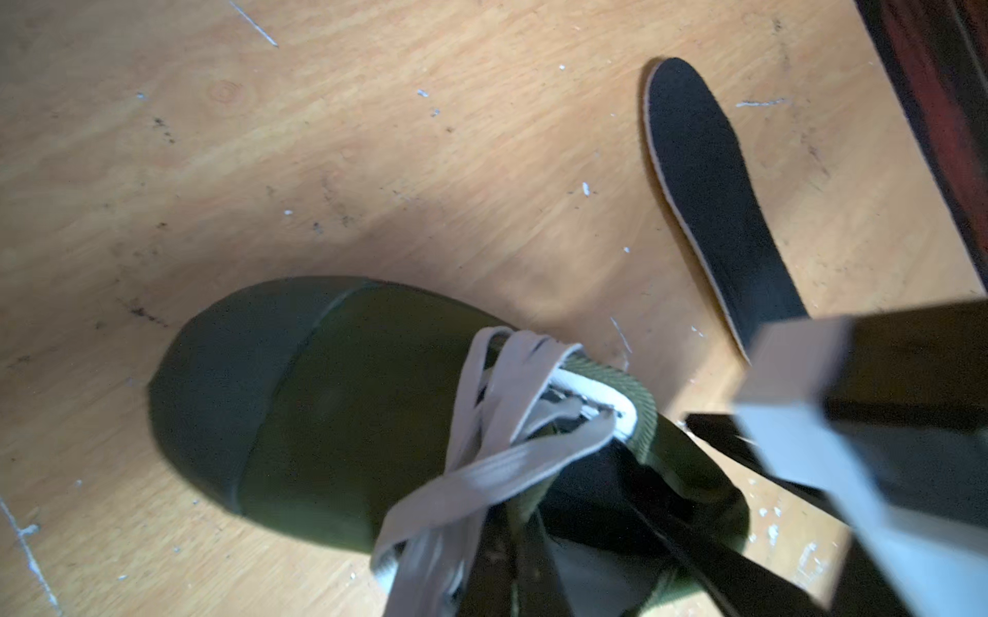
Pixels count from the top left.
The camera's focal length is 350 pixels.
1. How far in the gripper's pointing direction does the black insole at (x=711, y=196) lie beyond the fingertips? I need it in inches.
7.6
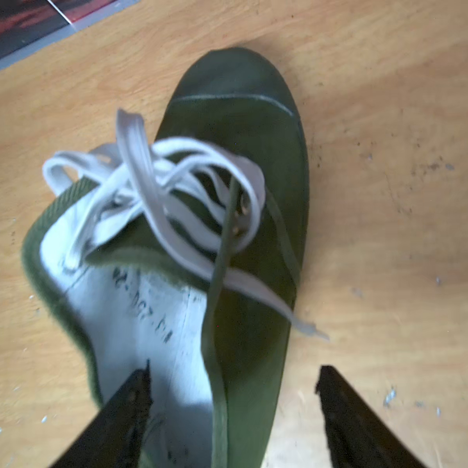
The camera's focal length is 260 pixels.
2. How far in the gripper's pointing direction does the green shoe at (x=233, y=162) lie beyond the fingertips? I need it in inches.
1.5
